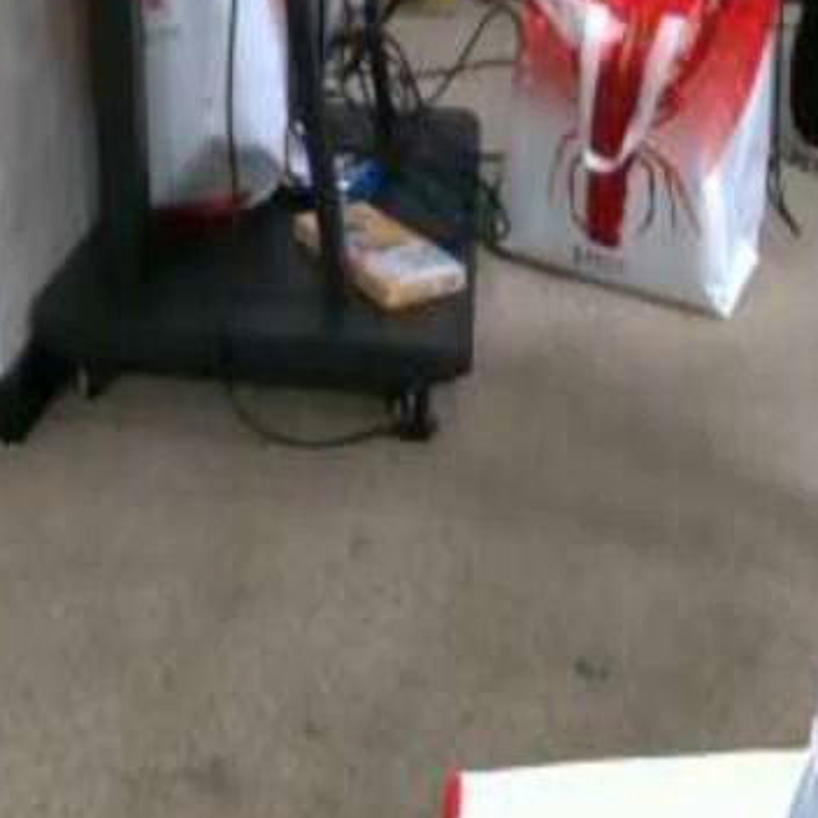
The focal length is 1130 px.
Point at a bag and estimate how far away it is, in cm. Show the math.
Location: (649, 31)
Edges: (514, 98), (769, 120)
Size in the image = √((769 - 514)² + (120 - 98)²) = 256 px
Real size ≈ 27.5 cm
Distance = focal length · real size / size in the image = 1130 · 27.5 / 256 = 121.4 cm
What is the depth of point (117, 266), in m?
1.07
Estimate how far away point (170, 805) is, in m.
0.69
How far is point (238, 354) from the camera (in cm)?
102.4
